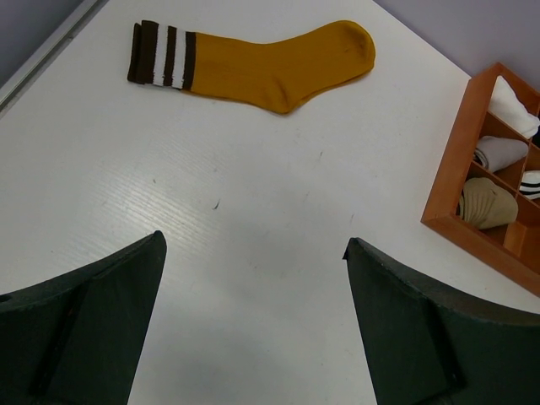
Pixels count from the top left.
Q1. Compared to the sock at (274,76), does the striped cuff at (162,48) lie to the left or the right in this wrist-camera image?
A1. left

Q2. Will the fingertips go beyond the sock if the gripper is pushed forward 10 cm?
A2. nope

